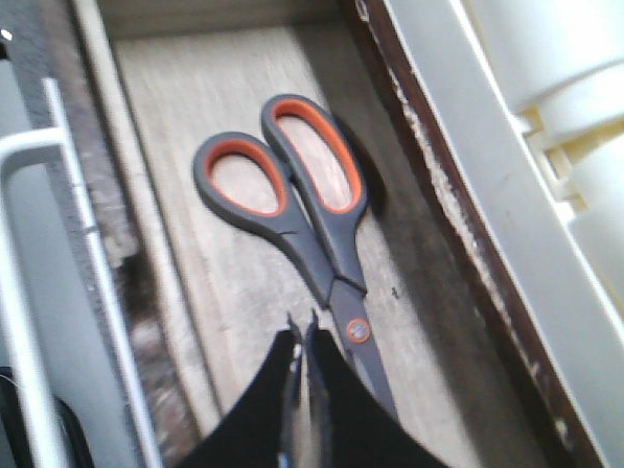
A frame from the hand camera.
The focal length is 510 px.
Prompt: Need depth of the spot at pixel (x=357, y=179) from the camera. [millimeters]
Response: Measured from the camera, the spot at pixel (x=357, y=179) is 240 mm away.

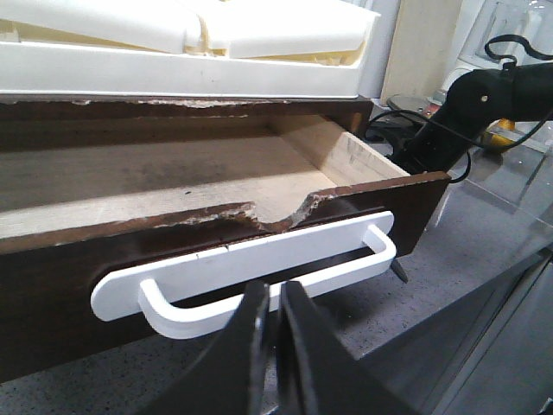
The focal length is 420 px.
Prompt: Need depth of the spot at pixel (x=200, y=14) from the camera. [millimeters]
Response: Measured from the camera, the spot at pixel (x=200, y=14) is 280 mm away.

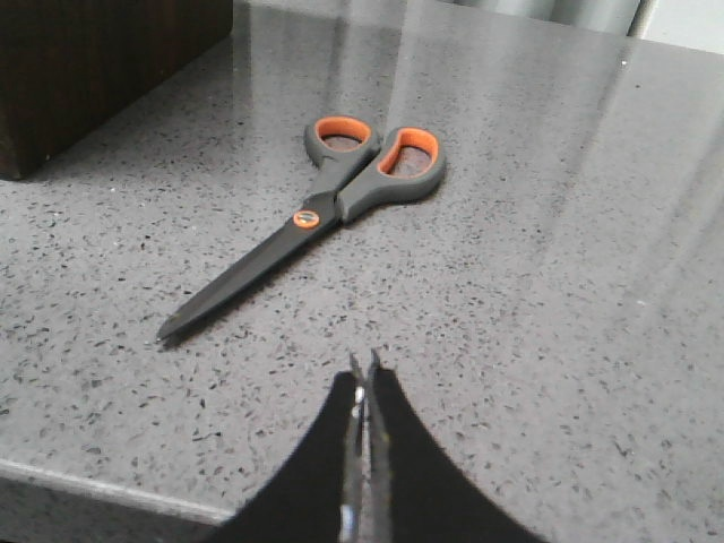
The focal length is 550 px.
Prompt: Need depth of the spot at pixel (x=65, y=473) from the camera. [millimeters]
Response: Measured from the camera, the spot at pixel (x=65, y=473) is 134 mm away.

